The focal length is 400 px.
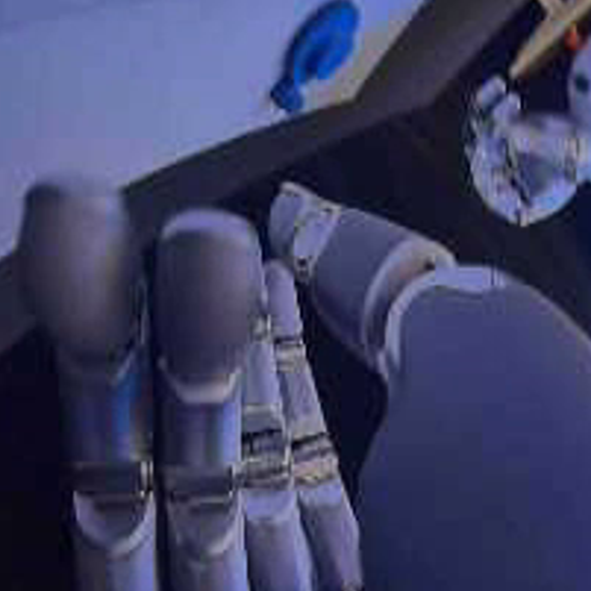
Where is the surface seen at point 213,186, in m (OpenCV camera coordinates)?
(-0.075, -0.078, 0.357)

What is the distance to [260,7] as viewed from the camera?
206 millimetres

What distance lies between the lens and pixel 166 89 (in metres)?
0.20

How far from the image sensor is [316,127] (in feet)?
1.43

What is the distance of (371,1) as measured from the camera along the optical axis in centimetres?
28.0

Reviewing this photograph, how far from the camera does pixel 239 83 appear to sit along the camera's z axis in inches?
9.97

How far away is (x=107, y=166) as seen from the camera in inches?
8.32

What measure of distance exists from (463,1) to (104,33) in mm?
431

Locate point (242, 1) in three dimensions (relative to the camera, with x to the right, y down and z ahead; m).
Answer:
(-0.032, -0.123, 0.192)

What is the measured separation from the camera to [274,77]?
0.28 m

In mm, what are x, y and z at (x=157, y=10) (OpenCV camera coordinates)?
(-63, -99, 157)

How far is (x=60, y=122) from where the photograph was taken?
0.16 meters

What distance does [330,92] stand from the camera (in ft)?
1.25

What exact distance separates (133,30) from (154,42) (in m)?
0.01
